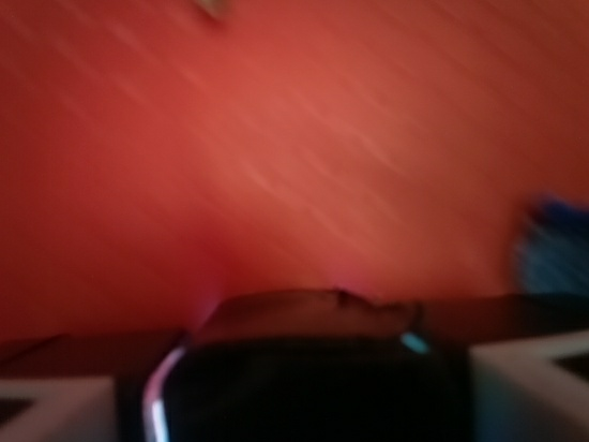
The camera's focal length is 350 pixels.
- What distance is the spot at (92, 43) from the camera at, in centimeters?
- Roughly 6.6 centimeters.
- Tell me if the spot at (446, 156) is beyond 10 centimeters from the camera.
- No.
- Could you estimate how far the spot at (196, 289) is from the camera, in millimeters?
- Roughly 70 millimeters.
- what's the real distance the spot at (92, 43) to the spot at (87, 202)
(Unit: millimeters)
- Roughly 31 millimeters.
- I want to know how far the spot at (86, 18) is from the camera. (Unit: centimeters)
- Roughly 6.6 centimeters.
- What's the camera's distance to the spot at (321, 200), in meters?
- Roughly 0.073 meters.
